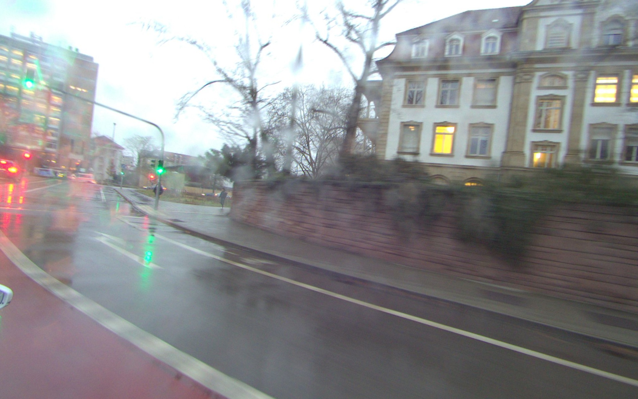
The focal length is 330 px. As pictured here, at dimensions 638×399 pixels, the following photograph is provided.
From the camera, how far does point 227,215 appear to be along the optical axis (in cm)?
2340

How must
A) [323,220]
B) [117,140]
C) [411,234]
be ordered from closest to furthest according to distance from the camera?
1. [411,234]
2. [323,220]
3. [117,140]

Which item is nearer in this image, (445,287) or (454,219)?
(445,287)

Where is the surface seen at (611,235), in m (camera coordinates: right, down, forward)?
(6.80, 0.60, 7.65)

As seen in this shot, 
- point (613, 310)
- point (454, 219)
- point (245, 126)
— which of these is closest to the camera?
point (613, 310)

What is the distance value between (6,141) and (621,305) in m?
70.7

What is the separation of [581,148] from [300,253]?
799 centimetres

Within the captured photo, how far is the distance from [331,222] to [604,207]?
25.5ft

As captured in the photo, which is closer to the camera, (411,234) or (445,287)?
(445,287)

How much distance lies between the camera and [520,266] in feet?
27.5

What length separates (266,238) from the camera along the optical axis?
1286 cm

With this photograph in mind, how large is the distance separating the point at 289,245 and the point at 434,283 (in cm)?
539

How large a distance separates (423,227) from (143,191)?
47.5m

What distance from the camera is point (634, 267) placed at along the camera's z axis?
293 inches

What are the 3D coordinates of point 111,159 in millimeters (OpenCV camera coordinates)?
(-32871, -7470, 51669)

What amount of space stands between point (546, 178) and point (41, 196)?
222ft

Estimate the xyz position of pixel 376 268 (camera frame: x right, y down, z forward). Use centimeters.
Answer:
(159, 164, 925)

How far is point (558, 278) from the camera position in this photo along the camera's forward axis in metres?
8.13

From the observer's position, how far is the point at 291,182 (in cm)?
1411

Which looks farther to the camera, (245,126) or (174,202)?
(174,202)

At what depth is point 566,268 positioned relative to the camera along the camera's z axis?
8.05m

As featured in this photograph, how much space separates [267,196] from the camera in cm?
1531

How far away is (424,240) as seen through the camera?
32.6 ft
